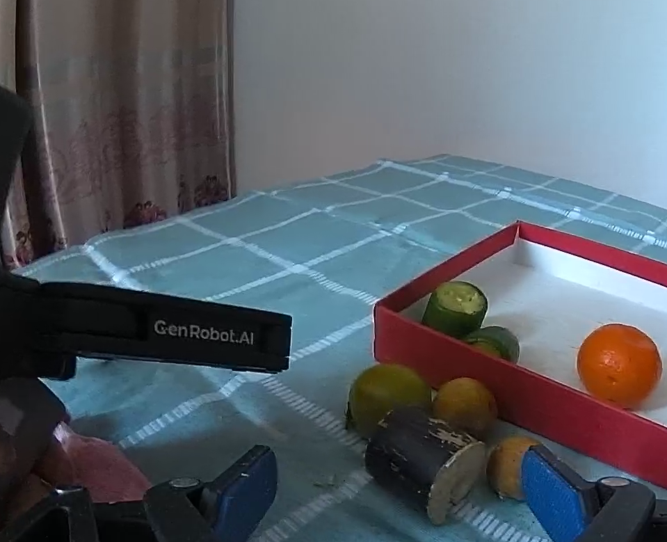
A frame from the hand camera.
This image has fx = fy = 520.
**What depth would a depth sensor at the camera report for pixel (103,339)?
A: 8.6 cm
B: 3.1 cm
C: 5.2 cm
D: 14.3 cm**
D

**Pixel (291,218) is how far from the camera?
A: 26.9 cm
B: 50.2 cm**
B

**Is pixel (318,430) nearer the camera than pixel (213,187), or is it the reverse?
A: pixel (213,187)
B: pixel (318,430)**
B

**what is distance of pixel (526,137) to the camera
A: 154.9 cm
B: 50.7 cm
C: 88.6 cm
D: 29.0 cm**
C

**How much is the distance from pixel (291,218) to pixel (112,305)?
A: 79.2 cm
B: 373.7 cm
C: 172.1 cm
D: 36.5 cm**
D

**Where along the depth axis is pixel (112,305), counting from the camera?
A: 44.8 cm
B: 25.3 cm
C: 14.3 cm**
C

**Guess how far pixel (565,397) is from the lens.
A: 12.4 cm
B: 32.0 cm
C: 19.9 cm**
C

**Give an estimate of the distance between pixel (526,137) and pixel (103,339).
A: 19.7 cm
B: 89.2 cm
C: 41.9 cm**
B

